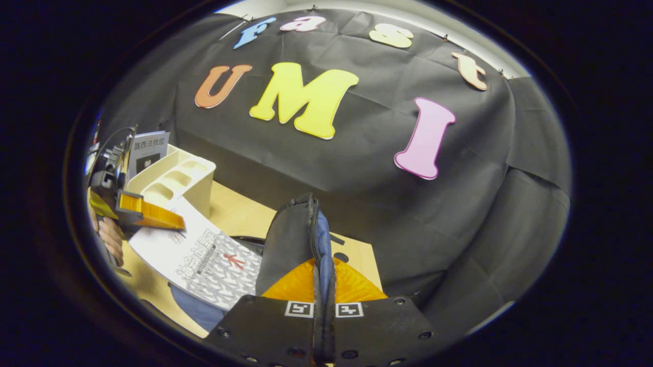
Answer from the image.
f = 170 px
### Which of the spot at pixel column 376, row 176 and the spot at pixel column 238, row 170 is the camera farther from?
the spot at pixel column 238, row 170

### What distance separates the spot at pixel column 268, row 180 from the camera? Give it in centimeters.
about 60.9 cm

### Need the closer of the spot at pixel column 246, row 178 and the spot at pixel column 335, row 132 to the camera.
the spot at pixel column 335, row 132

